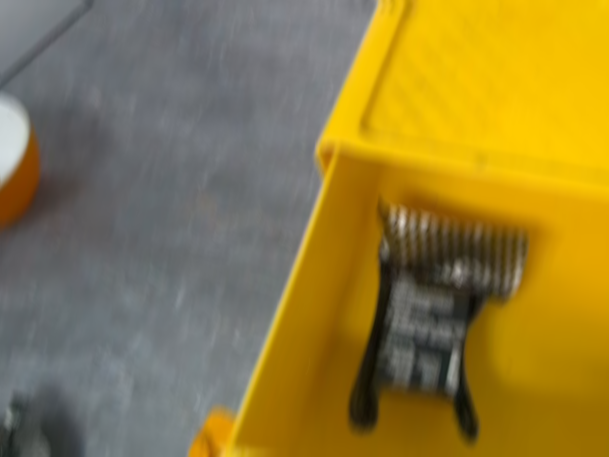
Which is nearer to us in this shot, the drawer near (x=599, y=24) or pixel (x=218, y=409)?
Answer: drawer near (x=599, y=24)
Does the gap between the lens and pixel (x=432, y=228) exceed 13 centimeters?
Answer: Yes.
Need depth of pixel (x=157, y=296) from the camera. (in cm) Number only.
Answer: 45.2
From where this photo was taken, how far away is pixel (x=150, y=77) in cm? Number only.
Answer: 58.2
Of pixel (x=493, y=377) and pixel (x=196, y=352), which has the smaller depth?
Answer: pixel (x=493, y=377)
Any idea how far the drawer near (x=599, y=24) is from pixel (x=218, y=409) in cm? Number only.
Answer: 32.7
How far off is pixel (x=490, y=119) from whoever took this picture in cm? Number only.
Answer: 18.1
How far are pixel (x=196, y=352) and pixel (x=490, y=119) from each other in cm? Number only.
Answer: 30.0
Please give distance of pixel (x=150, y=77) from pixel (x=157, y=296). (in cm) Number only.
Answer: 22.9
